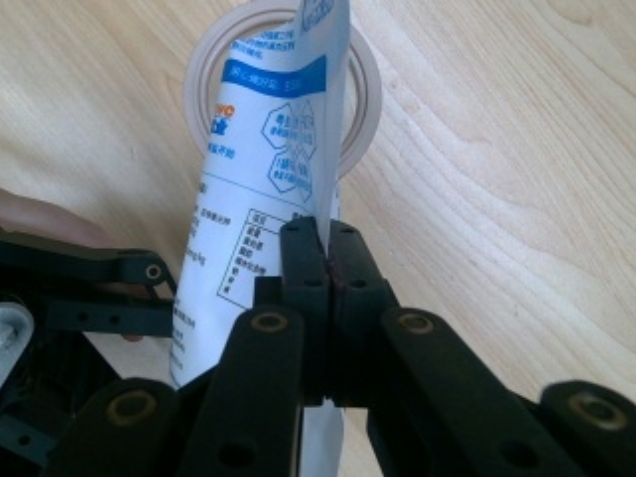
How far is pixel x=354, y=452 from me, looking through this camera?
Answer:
0.272 metres
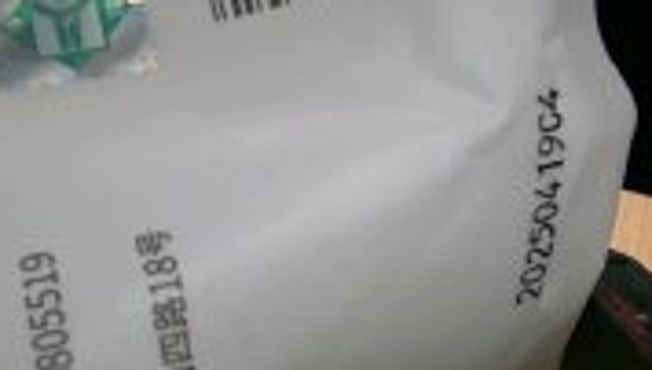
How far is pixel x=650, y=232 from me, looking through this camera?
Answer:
0.378 metres
